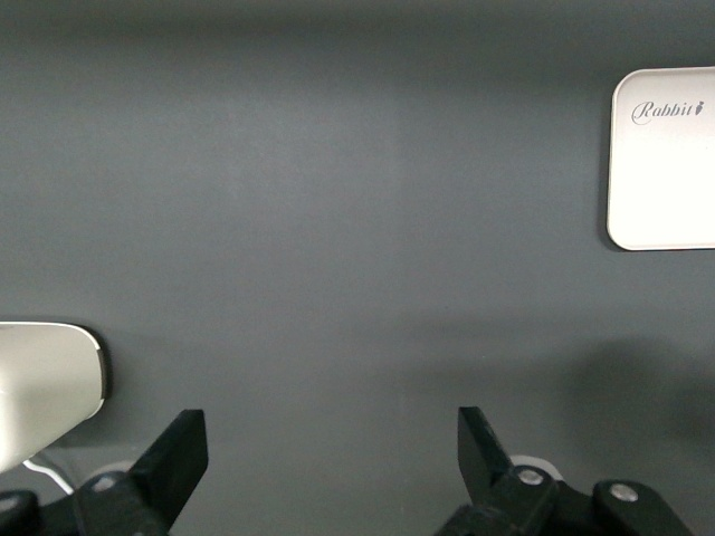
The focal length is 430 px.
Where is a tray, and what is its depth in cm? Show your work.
Pixel: (668, 156)
Endpoints: (660, 69), (660, 250)
Size in the image = 250 − 69 = 181 px
Real size ≈ 22.4 cm
Distance = focal length × real size ÷ size in the image = 430 × 22.4 ÷ 181 = 53.2 cm
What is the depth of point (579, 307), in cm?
57.1
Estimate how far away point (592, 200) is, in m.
0.553
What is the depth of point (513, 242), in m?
0.562
